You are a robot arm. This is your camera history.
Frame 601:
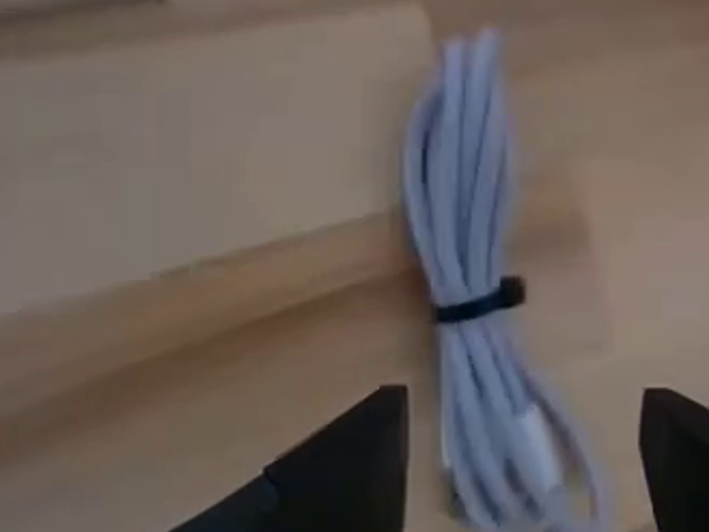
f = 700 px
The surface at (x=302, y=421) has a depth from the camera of 6.0in.
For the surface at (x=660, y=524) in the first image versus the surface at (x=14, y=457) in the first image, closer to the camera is the surface at (x=660, y=524) in the first image.
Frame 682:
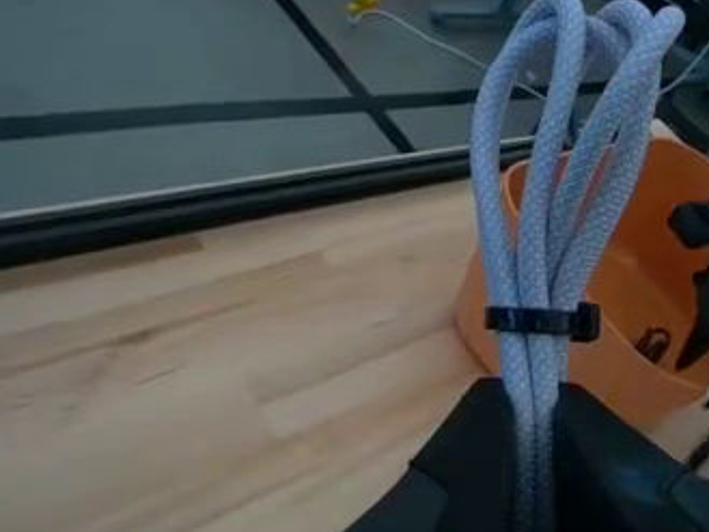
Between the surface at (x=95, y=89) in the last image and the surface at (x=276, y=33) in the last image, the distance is 28.7in.
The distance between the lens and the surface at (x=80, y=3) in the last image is 85.9in.
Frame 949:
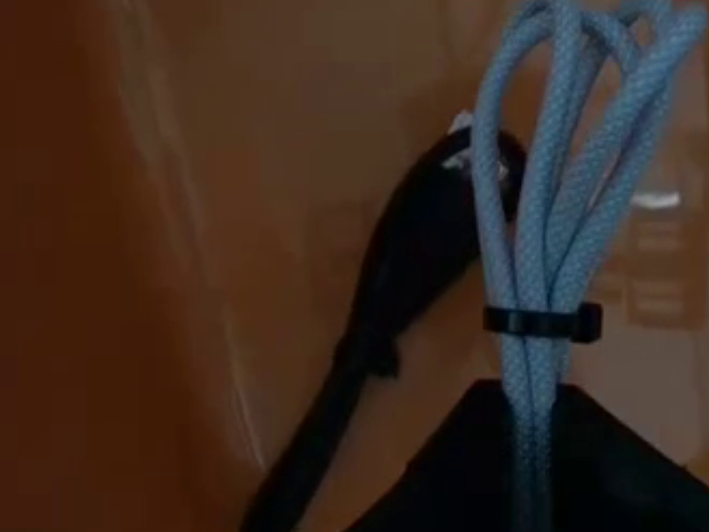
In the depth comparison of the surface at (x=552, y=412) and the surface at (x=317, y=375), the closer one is the surface at (x=552, y=412).
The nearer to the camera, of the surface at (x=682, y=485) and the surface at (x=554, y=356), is the surface at (x=682, y=485).
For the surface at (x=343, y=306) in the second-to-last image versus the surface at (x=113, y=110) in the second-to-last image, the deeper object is the surface at (x=113, y=110) in the second-to-last image.
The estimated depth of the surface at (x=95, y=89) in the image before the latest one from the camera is 76.8in.
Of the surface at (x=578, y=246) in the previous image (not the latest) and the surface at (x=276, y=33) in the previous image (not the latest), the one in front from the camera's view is the surface at (x=578, y=246) in the previous image (not the latest).
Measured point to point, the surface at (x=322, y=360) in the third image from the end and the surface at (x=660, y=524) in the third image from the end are 3.2in apart.
